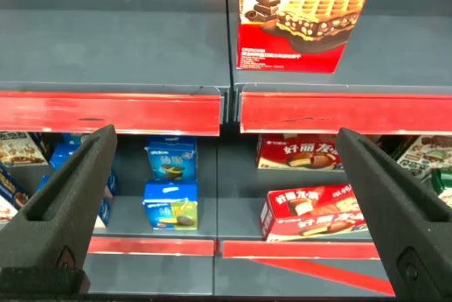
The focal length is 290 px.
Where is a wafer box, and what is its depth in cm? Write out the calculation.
Location: (297, 23)
Opposite edges: (239, 29), (352, 29)
Apparent size = 352 − 239 = 113 px
Physical size ≈ 9.3 cm
Depth = focal length × physical size / apparent size = 290 × 9.3 / 113 = 23.9 cm
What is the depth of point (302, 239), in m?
0.580
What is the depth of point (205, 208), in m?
0.624
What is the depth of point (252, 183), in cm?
65.7
